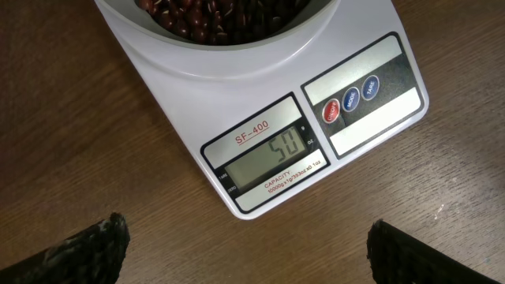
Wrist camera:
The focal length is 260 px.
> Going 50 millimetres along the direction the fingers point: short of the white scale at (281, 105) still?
yes
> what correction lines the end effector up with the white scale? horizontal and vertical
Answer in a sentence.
Getting the TCP in line with the white scale takes 18 millimetres to the right and 23 millimetres up.
